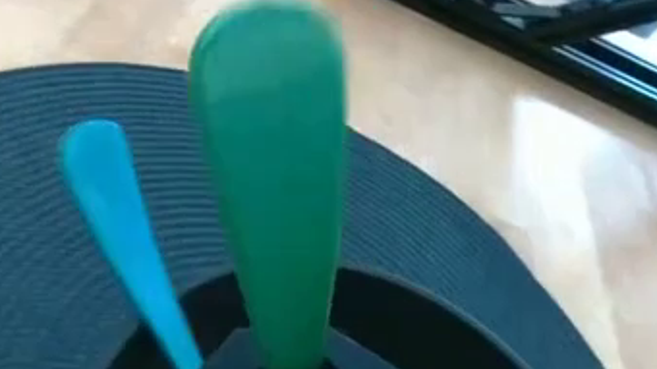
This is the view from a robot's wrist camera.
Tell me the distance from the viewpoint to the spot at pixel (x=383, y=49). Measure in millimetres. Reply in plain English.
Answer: The distance between the lens and the spot at pixel (x=383, y=49) is 454 mm.
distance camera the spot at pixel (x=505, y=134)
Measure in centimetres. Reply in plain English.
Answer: From the lens, the spot at pixel (x=505, y=134) is about 44.7 cm away.
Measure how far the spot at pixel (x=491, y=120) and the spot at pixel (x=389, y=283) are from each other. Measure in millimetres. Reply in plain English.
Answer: The Euclidean distance from the spot at pixel (x=491, y=120) to the spot at pixel (x=389, y=283) measures 289 mm.
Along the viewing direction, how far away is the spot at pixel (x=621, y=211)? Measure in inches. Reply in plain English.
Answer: The camera sees the spot at pixel (x=621, y=211) at a depth of 17.5 in.
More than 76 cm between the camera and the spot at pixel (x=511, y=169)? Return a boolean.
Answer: False
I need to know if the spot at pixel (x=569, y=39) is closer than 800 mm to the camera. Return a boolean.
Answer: True
